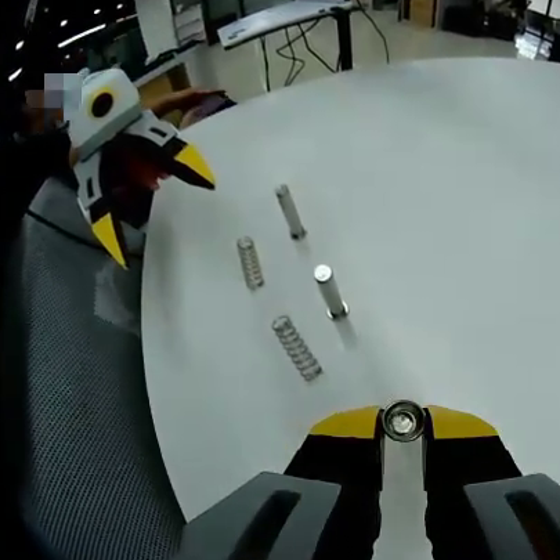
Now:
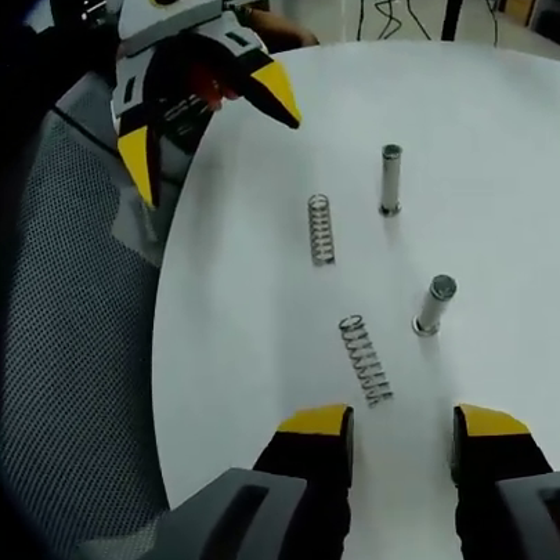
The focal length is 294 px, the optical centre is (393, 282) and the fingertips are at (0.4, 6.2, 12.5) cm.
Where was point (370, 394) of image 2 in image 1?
[306, 373]
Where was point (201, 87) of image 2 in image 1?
[140, 175]
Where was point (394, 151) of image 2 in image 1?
[284, 189]
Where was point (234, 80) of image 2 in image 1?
[163, 164]
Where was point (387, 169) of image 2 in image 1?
[283, 205]
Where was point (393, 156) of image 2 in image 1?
[284, 194]
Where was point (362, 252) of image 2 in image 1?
[284, 271]
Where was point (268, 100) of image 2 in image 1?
[190, 173]
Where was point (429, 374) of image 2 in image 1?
[350, 350]
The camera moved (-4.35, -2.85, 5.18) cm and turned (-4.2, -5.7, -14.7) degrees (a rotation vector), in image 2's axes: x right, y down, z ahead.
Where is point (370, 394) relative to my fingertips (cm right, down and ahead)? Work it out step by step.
Match in image 1: (306, 373)
Lens distortion: small
Without the rotation = (306, 373) rotated by (4.2, 5.7, 14.7) degrees = (321, 328)
Disparity in y = 328 - 394 = -66 px
Pixels from centre = 328 - 282 = 46 px
Depth = (focal length * move down - pixels from centre * move ahead) / disparity = (294 * (-2.85) - 46 * 5.18) / (-66) = (-837.9 - 238.28) / (-66) = -1076.18 / (-66) = 16.3 cm
Right of the camera ~ -1.4 cm
Down from the camera ~ 6.6 cm
From the fingertips = (right, down, depth) - fingertips = (-1.4, 6.6, 16.3) - (0.4, 6.2, 12.5) = (-1.8, 0.4, 3.8) cm
Would closing now pinch that exact spot? no
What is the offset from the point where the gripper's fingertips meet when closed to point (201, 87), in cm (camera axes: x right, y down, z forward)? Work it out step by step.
Match in image 1: (140, 175)
Lens distortion: too large to triangulate
Estimated depth ~ 15.0 cm
Right of the camera ~ -14.7 cm
Down from the camera ~ -14.9 cm
From the fingertips = (right, down, depth) - fingertips = (-14.7, -14.9, 15.0) - (0.4, 6.2, 12.5) = (-15.1, -21.1, 2.5) cm
Would closing now pinch that exact spot? no
